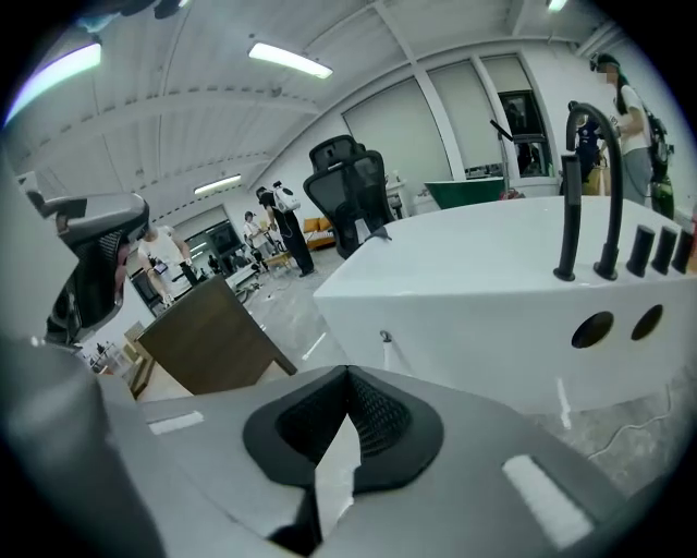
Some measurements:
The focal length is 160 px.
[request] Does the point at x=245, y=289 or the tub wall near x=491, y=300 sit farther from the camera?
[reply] the point at x=245, y=289
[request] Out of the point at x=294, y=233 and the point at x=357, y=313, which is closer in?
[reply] the point at x=357, y=313
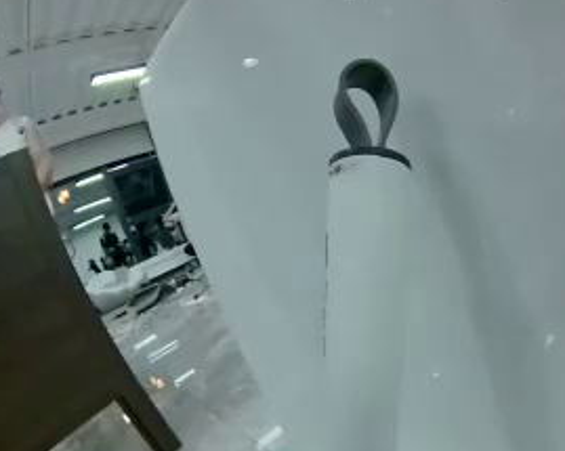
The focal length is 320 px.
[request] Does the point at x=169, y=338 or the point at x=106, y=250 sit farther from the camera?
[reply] the point at x=106, y=250
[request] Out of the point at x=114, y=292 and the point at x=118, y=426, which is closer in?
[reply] the point at x=118, y=426
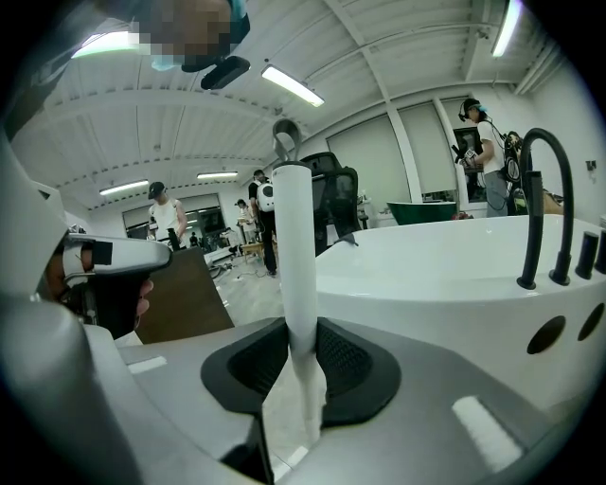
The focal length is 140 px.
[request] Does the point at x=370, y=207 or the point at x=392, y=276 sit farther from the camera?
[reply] the point at x=370, y=207
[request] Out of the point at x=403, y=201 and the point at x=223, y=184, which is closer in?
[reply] the point at x=403, y=201
